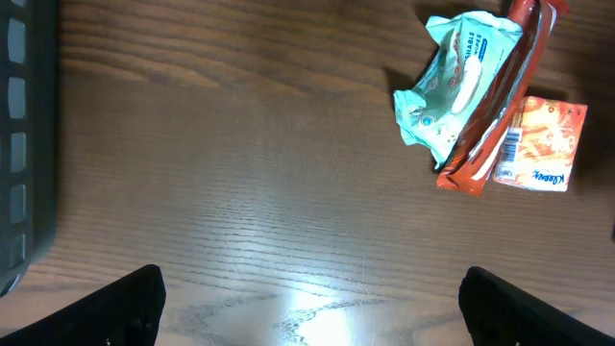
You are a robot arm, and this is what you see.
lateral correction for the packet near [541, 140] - right
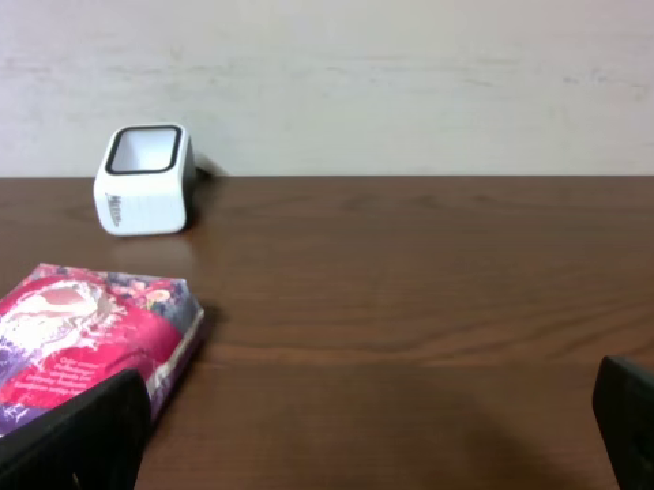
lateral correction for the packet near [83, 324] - left
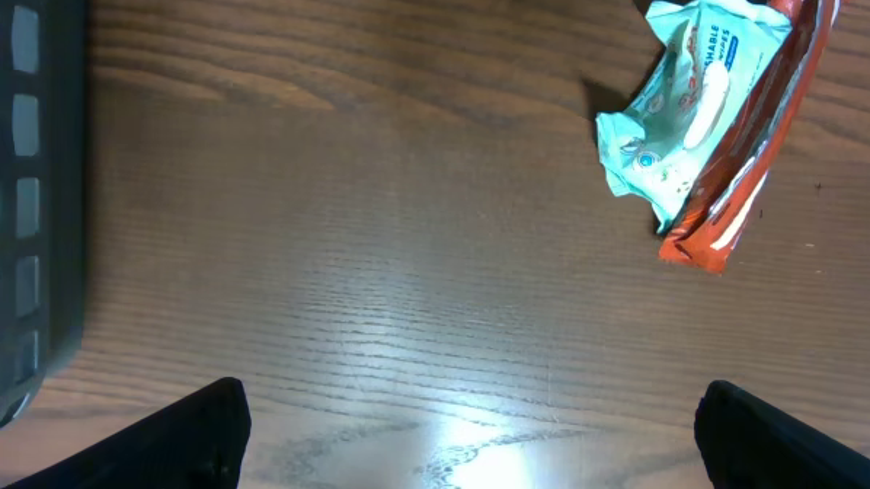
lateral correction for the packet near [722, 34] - right
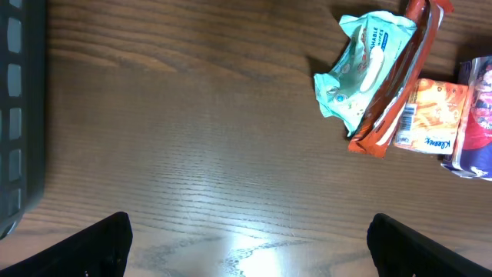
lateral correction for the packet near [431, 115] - right
